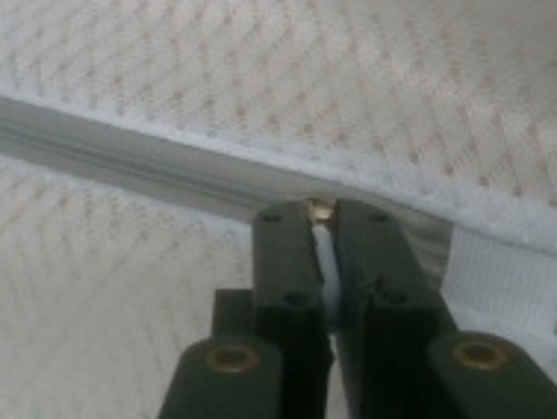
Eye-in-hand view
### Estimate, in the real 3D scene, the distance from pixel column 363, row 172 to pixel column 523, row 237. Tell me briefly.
About 33 millimeters.

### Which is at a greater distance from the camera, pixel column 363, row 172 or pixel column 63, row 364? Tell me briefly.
Pixel column 63, row 364 is more distant.

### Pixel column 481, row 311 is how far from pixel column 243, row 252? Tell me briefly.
Best guess: 51 millimeters.

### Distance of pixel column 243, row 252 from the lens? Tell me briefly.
Somewhere near 142 millimeters.

